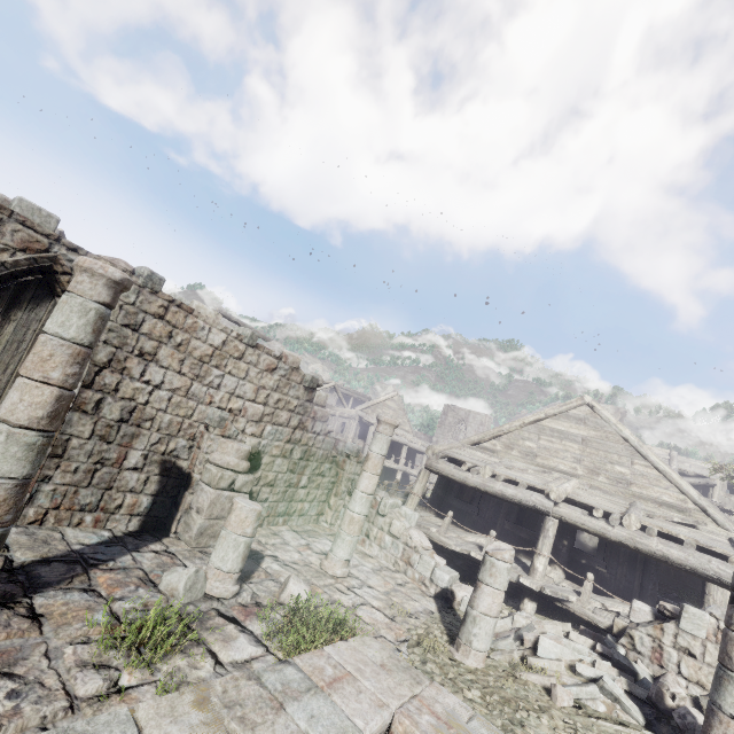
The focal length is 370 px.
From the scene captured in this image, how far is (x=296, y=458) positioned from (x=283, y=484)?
0.80m

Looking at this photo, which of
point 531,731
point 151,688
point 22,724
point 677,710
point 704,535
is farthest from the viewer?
point 704,535

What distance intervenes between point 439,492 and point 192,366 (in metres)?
11.2

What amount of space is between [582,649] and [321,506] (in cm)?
755

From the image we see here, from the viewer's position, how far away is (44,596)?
14.9ft

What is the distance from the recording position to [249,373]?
29.6 feet

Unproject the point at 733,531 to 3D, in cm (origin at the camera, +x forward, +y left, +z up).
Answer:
(1034, -1032, -464)

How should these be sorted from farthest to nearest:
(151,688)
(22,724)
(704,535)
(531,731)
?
(704,535) > (531,731) > (151,688) > (22,724)

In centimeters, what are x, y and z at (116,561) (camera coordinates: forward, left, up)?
(599, 409, -317)

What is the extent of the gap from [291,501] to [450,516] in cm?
548

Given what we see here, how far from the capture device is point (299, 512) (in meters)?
11.2

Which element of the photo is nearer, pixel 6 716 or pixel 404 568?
pixel 6 716

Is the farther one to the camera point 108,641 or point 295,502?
point 295,502

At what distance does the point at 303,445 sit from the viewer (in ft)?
35.4

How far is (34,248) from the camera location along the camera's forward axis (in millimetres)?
5699

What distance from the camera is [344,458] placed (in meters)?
12.5

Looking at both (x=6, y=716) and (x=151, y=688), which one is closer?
(x=6, y=716)

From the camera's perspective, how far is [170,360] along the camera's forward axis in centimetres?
752

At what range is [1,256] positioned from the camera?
542 centimetres

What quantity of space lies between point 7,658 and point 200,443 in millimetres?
4824

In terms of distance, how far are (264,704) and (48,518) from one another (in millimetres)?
5143

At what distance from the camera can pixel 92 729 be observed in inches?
110

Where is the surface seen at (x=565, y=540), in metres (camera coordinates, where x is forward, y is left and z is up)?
(12.04, -6.53, -5.70)
